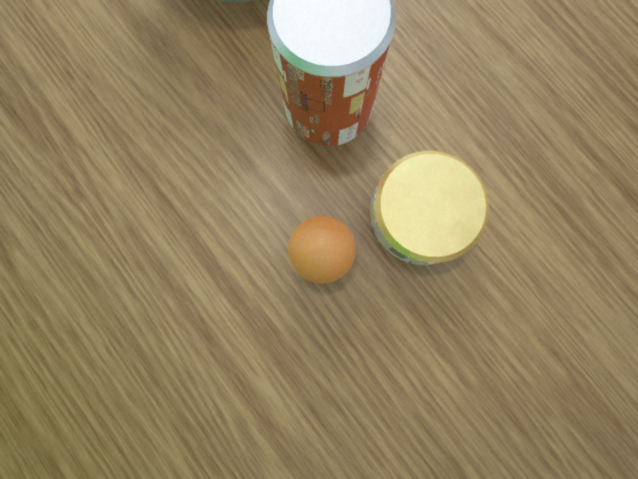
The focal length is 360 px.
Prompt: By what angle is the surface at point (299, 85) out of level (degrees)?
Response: About 90 deg.

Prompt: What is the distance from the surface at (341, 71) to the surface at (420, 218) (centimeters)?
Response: About 12 cm.

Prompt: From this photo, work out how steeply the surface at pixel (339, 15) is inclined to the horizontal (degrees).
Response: About 0 deg.

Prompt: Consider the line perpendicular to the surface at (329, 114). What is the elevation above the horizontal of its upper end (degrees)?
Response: About 0 deg.

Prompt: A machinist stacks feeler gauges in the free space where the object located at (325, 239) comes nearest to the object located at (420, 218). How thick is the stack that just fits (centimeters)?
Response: About 2 cm.

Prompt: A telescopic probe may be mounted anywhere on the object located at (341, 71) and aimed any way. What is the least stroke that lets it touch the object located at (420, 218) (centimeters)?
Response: About 4 cm.

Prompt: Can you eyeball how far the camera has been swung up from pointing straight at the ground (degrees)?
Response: About 7 deg.

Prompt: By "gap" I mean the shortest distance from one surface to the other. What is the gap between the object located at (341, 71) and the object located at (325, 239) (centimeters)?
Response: About 6 cm.

